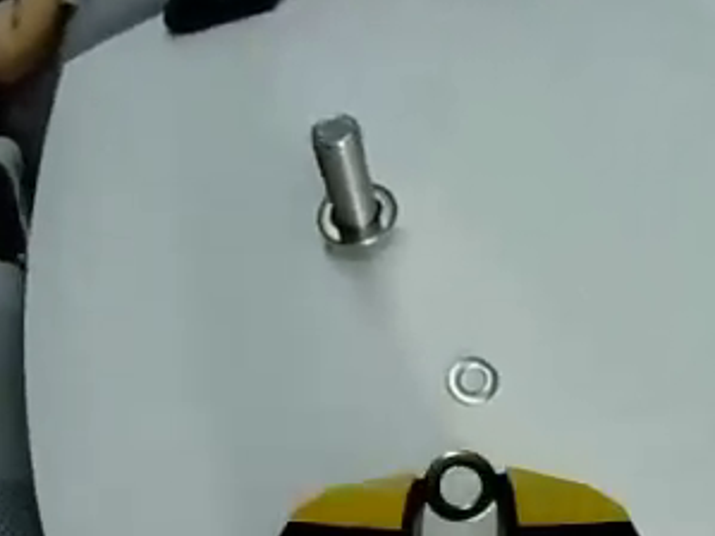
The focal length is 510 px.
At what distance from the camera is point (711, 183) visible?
0.222 metres

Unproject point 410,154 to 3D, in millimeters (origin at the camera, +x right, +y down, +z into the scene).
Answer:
(28, -62, 268)

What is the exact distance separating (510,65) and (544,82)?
0.088 ft

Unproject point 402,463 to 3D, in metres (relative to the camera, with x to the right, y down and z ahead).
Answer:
(0.016, 0.074, 0.182)

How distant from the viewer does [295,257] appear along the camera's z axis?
0.800 ft

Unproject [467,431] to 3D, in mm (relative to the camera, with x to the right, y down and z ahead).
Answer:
(41, 63, 184)

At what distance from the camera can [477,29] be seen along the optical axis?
1.071 feet

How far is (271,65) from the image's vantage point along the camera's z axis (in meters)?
0.341

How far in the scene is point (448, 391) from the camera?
0.638ft

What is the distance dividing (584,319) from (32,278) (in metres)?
0.314

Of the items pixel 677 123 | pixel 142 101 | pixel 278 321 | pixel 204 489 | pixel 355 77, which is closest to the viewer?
pixel 204 489

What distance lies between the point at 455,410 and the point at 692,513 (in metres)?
0.105

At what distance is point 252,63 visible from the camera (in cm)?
34.9

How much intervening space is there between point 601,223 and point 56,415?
0.291m

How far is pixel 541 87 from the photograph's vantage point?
0.282m

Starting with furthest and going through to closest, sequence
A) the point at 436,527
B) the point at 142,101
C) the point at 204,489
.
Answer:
1. the point at 142,101
2. the point at 204,489
3. the point at 436,527

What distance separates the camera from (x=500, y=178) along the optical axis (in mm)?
248

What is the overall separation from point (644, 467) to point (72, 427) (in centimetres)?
25.7

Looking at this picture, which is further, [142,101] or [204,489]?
[142,101]

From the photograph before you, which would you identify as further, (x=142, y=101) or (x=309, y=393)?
(x=142, y=101)

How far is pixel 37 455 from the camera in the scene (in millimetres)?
209

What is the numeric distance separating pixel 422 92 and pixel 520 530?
0.268m

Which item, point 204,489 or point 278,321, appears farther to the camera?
point 278,321
